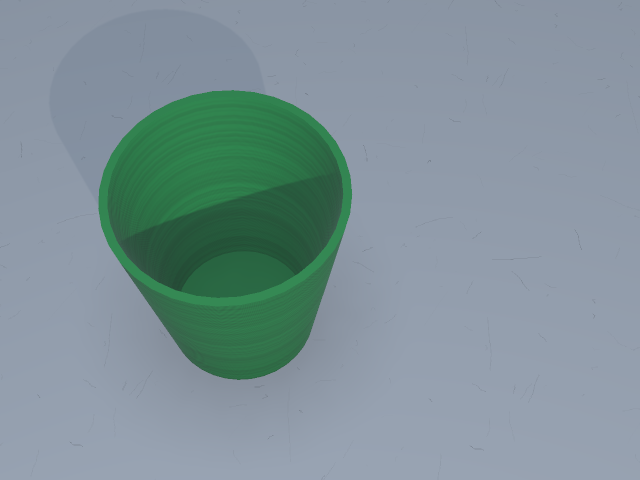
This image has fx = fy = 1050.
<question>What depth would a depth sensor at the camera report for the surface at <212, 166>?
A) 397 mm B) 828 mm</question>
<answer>A</answer>
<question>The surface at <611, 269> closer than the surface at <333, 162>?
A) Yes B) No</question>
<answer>B</answer>
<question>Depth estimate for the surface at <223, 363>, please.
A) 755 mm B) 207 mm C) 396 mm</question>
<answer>C</answer>
